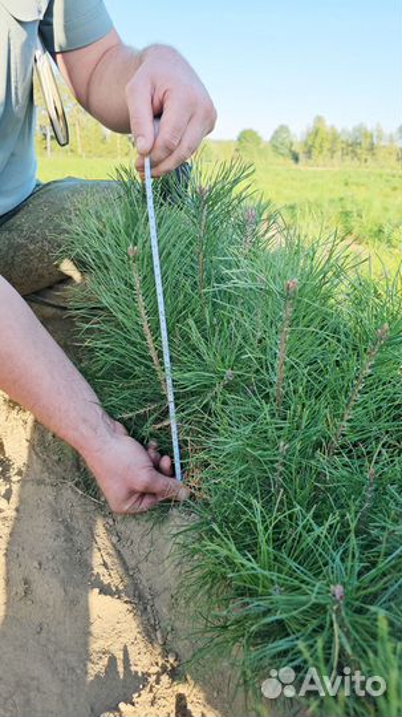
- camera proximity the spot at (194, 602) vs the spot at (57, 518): the spot at (194, 602)
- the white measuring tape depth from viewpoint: 104.2 cm
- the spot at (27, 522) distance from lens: 107.9 cm
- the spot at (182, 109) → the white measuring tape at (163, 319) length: 25.8 cm
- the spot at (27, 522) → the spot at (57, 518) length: 3.6 cm
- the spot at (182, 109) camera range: 110.1 cm
